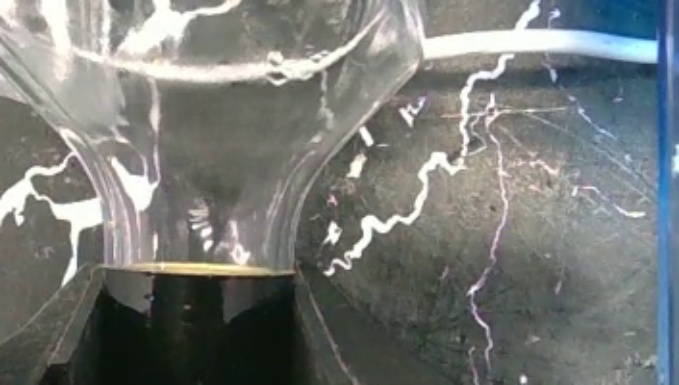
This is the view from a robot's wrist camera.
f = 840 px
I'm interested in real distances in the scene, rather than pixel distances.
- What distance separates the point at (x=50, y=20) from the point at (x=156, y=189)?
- 2.7 centimeters
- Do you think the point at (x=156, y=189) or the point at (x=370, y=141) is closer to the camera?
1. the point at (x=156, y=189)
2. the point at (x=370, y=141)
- 1
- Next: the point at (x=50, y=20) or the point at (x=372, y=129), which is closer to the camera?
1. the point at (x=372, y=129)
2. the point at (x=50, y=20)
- 2
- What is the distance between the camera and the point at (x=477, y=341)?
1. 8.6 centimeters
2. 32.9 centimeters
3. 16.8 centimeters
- 3
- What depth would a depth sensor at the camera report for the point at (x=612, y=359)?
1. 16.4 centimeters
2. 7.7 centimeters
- 1
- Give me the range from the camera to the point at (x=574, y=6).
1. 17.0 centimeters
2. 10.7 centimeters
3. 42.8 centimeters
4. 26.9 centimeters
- 1
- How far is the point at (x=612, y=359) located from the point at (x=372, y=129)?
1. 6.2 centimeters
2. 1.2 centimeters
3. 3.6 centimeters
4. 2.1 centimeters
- 1
